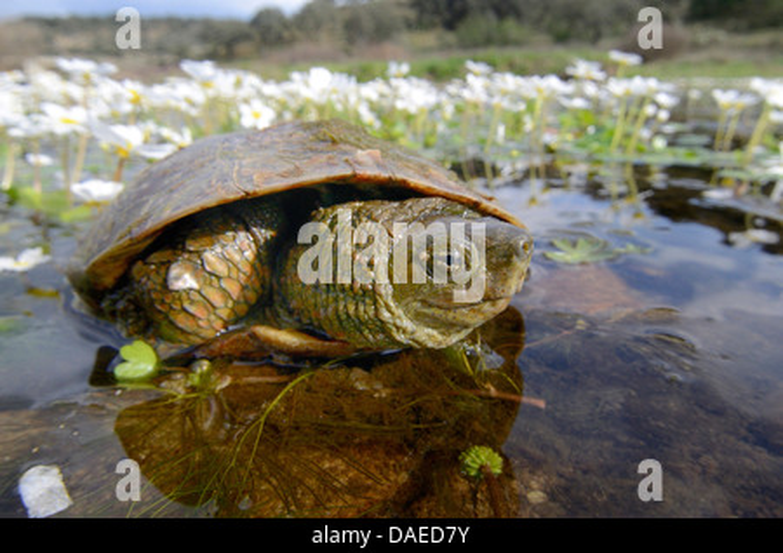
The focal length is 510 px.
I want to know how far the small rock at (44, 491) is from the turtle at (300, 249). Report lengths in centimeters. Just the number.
9.3
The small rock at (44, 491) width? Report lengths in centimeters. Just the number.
1.2
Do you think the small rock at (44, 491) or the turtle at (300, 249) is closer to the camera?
small rock
